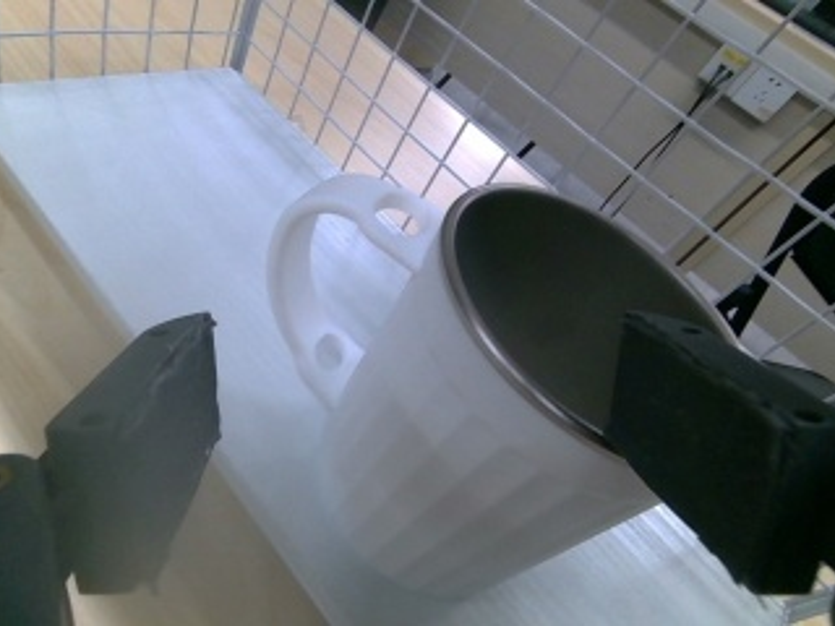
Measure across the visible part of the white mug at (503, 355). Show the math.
True size ≈ 11.1 cm
Edges: (328, 406), (696, 300)
Size in pixels = √((696 − 328)² + (406 − 300)²) = 383 px
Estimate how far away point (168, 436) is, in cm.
7.4
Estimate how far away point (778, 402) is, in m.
0.068
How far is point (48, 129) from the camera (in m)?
0.251
